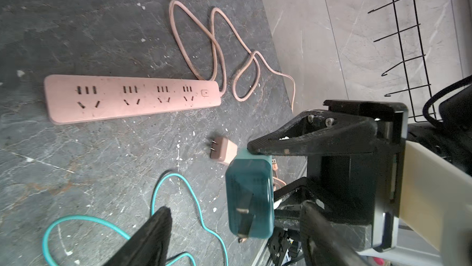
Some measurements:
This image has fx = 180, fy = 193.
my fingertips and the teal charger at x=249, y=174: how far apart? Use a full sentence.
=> The teal charger at x=249, y=174 lies roughly 2.2 cm from the fingertips.
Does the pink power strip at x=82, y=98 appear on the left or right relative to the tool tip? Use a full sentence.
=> With the gripper as reference, the pink power strip at x=82, y=98 sits to the left.
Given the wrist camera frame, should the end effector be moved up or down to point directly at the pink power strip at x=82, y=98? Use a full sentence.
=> To be aimed dead at the pink power strip at x=82, y=98, I should move in my camera view up.
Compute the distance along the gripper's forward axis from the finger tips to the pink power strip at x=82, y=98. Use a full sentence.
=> Projected onto the approach axis, the distance from the fingertips to the pink power strip at x=82, y=98 comes to 10.8 cm.
